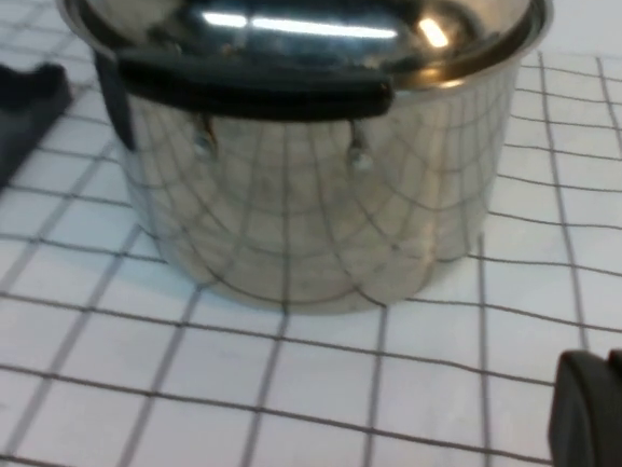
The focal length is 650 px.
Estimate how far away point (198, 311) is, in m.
0.322
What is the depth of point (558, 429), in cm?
11.4
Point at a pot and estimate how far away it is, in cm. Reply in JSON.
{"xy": [309, 132], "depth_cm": 24.3}
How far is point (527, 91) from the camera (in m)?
0.488
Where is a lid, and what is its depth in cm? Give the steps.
Location: (425, 24)
Opposite edges: (86, 18), (526, 18)
Apparent size = 526 - 86 = 440 px
Real size ~ 18.0 cm
Depth = focal length * real size / apparent size = 650 * 18.0 / 440 = 26.6 cm
